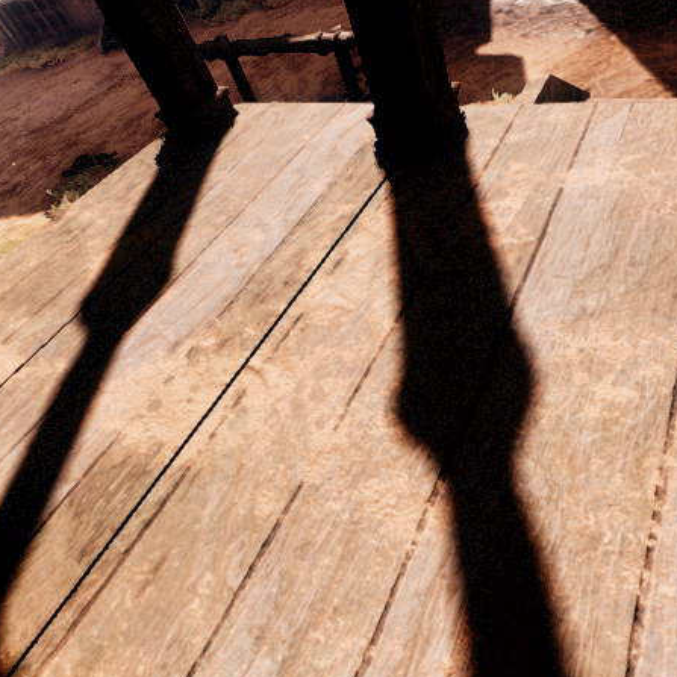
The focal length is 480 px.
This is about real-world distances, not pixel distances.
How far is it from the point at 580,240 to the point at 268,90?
557 centimetres

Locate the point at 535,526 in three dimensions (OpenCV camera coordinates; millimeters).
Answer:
(475, 442, 1160)

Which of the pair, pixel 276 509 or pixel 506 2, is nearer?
pixel 276 509

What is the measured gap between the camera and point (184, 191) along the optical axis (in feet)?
9.15

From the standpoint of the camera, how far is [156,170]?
311 centimetres

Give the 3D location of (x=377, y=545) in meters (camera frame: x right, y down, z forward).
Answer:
(0.11, 0.51, 1.26)

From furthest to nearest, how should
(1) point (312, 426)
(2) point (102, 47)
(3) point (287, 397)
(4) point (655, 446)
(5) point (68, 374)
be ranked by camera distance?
(2) point (102, 47)
(5) point (68, 374)
(3) point (287, 397)
(1) point (312, 426)
(4) point (655, 446)

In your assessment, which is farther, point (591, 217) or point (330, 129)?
point (330, 129)

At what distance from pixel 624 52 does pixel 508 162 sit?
3482 mm

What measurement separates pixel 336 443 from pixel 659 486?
0.85m

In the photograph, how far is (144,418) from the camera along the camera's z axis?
5.95 ft

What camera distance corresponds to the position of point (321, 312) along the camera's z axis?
6.10 feet

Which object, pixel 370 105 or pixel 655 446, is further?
pixel 370 105

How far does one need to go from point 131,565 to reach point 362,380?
2.66ft

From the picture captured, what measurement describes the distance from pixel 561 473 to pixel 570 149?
1.47 metres

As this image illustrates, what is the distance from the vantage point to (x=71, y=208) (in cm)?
312

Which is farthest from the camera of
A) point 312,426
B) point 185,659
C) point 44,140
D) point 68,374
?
point 44,140

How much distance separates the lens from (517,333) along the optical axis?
1.49 metres

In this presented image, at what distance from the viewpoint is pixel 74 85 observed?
8.79m

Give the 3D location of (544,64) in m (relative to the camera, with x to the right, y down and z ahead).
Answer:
(2.09, -2.77, 4.42)

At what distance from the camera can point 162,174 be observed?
3030mm

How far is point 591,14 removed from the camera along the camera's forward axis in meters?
4.81

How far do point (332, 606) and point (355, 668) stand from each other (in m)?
0.13
